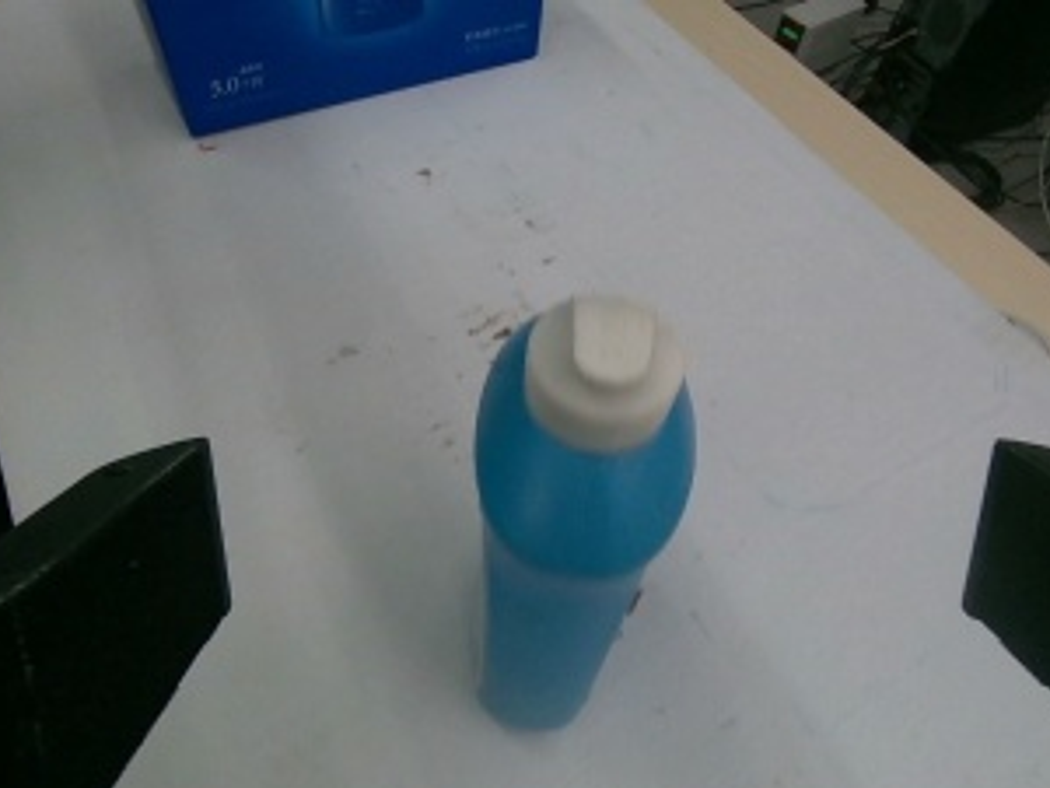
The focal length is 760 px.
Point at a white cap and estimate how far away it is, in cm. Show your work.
Location: (603, 358)
Opposite edges: (526, 372), (684, 372)
Size in the image = 684 - 526 = 158 px
True size ≈ 3.1 cm
Depth = focal length × true size / size in the image = 760 × 3.1 / 158 = 14.9 cm
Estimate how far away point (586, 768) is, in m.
0.286
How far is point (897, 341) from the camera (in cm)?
41.6
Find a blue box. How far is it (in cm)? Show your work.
Location: (271, 61)
Opposite edges: (166, 68), (484, 68)
Size in the image = 484 - 166 = 318 px
True size ≈ 20.6 cm
Depth = focal length × true size / size in the image = 760 × 20.6 / 318 = 49.2 cm
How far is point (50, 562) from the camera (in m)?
0.065
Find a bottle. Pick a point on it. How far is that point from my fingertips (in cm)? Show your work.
Where the fingertips would meet: pixel (583, 463), depth ≈ 11.2 cm
Bottle: pixel (582, 436), depth ≈ 15.2 cm
Forward = object depth - fingertip depth = 15.2 - 11.2 = 4.0 cm
Right of the fingertips ≈ 0.3 cm
Down from the fingertips ≈ -0.3 cm
Distance = √(forward² + right² + down²) = √(4.0² + 0.3² + (-0.3)²) = 4.0 cm
